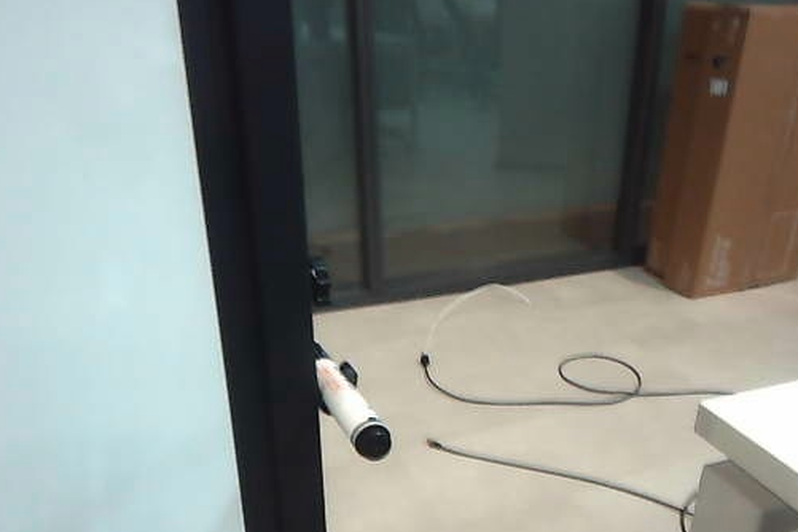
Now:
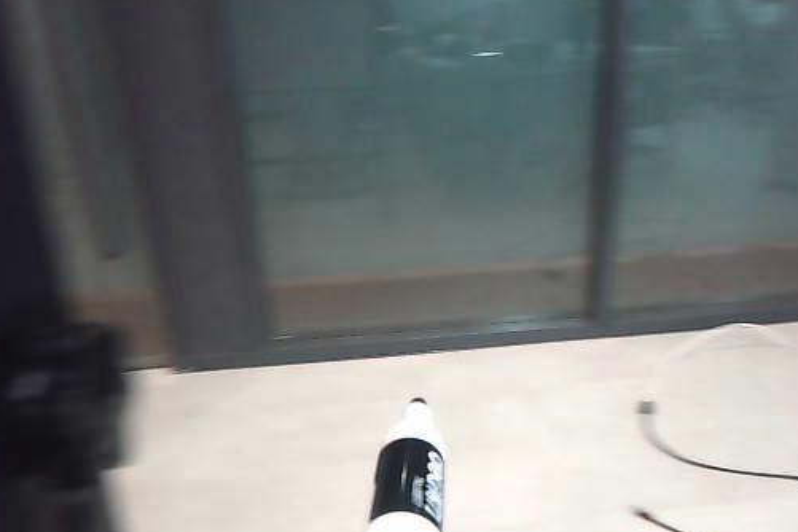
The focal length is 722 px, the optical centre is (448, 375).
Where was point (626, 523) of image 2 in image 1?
[421, 452]
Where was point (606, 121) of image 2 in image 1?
[364, 111]
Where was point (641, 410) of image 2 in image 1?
[422, 362]
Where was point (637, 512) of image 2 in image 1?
[429, 442]
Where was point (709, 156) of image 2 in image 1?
[454, 142]
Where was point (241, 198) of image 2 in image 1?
hidden
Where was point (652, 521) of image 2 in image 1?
[441, 448]
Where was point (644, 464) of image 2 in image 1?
[428, 406]
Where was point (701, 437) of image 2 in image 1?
[471, 379]
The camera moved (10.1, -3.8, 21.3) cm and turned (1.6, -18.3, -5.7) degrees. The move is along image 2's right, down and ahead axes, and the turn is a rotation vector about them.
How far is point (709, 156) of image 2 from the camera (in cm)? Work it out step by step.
In image 1: (454, 142)
Lens distortion: small
Corrected for the turn = (454, 142) rotated by (-1.6, 18.3, 5.7) degrees = (716, 164)
Disparity in y = 164 − 156 = 8 px, too small to triangulate
Depth by eye ≈ 201.6 cm
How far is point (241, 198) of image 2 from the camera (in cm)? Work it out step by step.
In image 1: hidden, so can't triangulate
Depth by eye ≈ 185.8 cm
